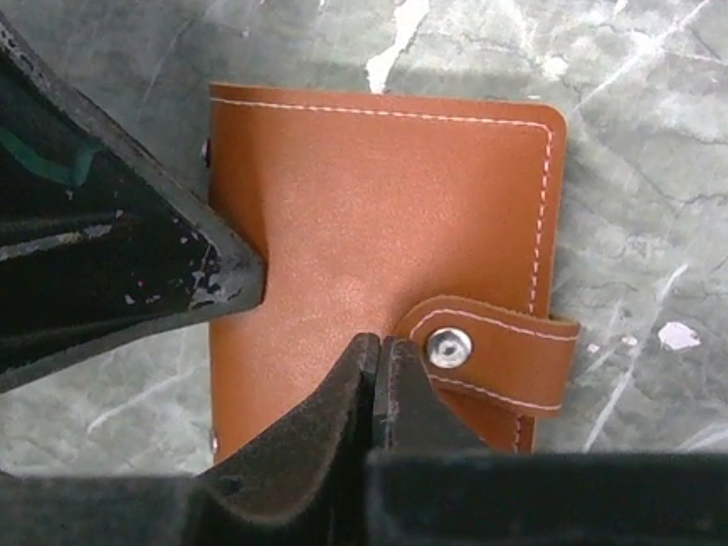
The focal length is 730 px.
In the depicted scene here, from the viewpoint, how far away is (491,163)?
0.468 feet

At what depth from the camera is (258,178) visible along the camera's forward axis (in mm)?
159

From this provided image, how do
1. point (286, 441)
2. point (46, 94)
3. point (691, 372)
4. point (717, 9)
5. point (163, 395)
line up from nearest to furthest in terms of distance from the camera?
1. point (286, 441)
2. point (46, 94)
3. point (717, 9)
4. point (691, 372)
5. point (163, 395)

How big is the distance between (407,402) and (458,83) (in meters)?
0.081

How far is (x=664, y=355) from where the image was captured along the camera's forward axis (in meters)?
0.160

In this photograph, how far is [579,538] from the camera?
3.1cm

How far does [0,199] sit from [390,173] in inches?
2.77

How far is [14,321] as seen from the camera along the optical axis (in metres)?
0.130

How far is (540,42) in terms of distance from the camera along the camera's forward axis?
14.9cm

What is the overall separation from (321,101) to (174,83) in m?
0.045

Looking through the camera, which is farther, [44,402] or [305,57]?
[44,402]

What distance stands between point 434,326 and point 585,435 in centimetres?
5.1

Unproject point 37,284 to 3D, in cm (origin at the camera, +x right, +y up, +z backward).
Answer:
(-5.6, -0.2, -13.0)

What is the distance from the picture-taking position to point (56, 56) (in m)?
0.183

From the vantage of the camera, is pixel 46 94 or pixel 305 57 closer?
pixel 46 94

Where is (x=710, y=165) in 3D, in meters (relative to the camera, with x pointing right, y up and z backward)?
(0.072, 0.022, -0.146)

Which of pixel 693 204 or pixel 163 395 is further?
pixel 163 395

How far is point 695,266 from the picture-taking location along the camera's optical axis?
0.152 meters

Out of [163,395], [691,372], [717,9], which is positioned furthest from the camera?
[163,395]

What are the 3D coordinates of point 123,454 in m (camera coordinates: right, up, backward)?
(-0.068, -0.052, -0.212)

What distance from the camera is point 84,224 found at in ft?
0.433

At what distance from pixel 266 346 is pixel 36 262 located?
5.6 cm

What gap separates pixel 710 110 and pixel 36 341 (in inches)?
5.37
